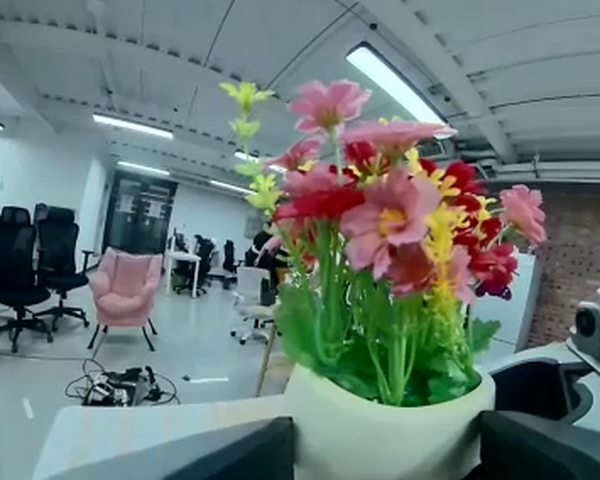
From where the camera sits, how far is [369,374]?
0.255ft

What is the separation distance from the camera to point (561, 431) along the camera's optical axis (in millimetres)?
33

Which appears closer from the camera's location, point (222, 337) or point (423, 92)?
point (423, 92)

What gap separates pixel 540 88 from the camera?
1.480 m

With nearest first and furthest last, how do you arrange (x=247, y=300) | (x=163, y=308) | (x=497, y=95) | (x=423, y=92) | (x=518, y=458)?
(x=518, y=458) → (x=497, y=95) → (x=423, y=92) → (x=247, y=300) → (x=163, y=308)

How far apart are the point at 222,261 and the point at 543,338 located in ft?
19.865

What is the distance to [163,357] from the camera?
7.191 feet

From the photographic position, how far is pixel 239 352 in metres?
2.592

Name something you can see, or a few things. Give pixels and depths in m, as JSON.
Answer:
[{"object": "cream pot", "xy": [382, 448], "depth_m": 0.055}]

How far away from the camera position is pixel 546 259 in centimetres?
190.6

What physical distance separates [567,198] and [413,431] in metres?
3.346

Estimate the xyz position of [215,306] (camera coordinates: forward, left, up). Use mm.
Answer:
(4403, 1470, -1079)

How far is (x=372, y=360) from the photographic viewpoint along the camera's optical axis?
78mm

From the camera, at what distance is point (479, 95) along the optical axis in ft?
6.283

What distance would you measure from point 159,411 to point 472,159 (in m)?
3.441

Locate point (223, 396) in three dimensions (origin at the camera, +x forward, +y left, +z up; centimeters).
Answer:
(171.3, 62.1, -109.5)

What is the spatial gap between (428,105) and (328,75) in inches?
44.60

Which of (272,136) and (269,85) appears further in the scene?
(272,136)
